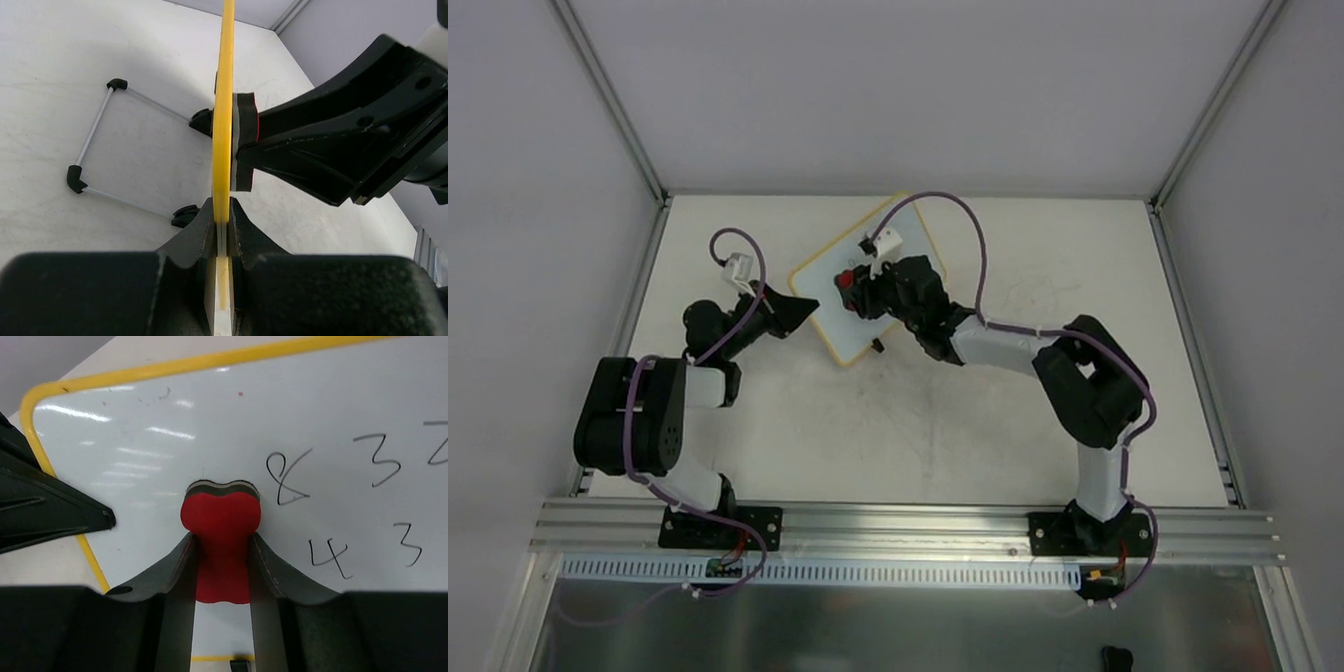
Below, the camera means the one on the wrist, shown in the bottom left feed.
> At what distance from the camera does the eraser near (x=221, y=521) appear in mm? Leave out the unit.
134
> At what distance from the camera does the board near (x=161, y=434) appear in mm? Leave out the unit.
125
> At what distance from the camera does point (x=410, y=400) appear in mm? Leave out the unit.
111
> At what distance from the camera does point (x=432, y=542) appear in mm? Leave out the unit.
146
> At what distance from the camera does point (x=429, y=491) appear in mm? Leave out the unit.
131
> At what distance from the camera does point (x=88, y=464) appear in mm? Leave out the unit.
136
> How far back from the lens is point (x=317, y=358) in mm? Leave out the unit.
105
